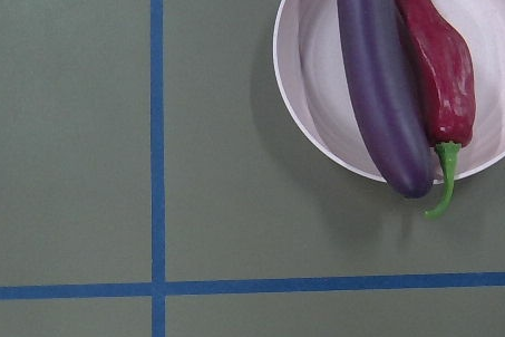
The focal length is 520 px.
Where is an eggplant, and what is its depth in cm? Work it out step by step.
Location: (384, 99)
Endpoints: (348, 83), (408, 69)
Size in the image = √((408 - 348)² + (83 - 69)²) = 62 px
Real size ≈ 4.0 cm
Depth = focal length · real size / size in the image = 520 · 4.0 / 62 = 33.5 cm
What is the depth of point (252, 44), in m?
0.396
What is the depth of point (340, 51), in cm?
38.8
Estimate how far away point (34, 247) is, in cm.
39.2
